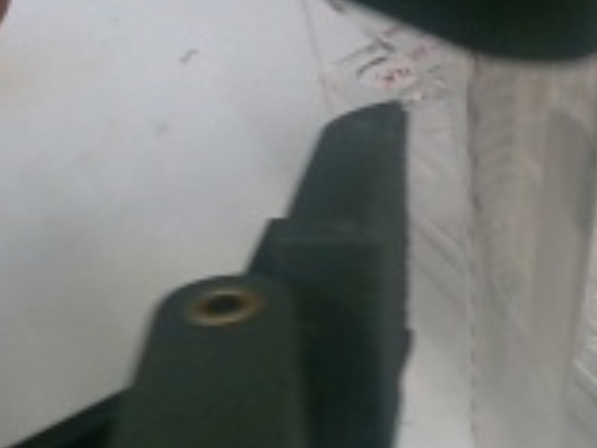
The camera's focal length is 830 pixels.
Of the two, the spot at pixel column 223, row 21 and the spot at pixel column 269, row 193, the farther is the spot at pixel column 223, row 21.
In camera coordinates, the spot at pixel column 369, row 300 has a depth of 7.8 cm.
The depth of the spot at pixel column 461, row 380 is 21.9 cm.
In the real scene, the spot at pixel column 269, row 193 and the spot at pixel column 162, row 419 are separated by 21.7 cm, point to point.
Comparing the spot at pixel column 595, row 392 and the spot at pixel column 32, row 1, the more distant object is the spot at pixel column 32, row 1.
